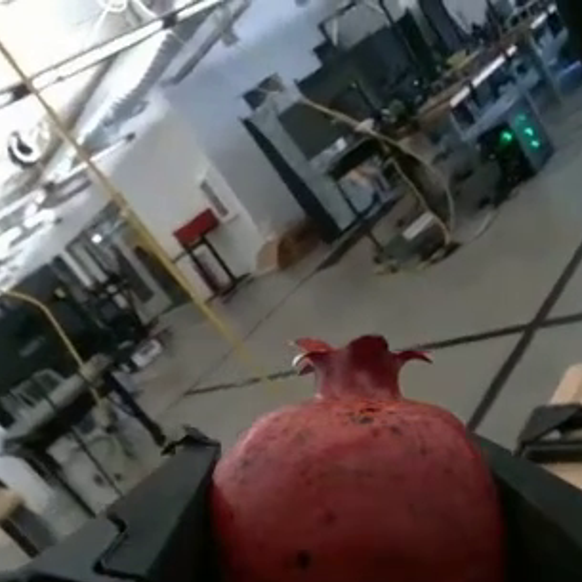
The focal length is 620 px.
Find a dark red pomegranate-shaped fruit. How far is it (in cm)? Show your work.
Location: (355, 521)
Edges: (212, 511), (498, 511)
Span in the image = 498 - 212 = 286 px
Physical span ≈ 3.9 cm
Depth = focal length * physical span / span in the image = 620 * 3.9 / 286 = 8.5 cm
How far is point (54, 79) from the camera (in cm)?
517.0
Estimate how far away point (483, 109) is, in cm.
453.5
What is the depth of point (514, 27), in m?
4.66
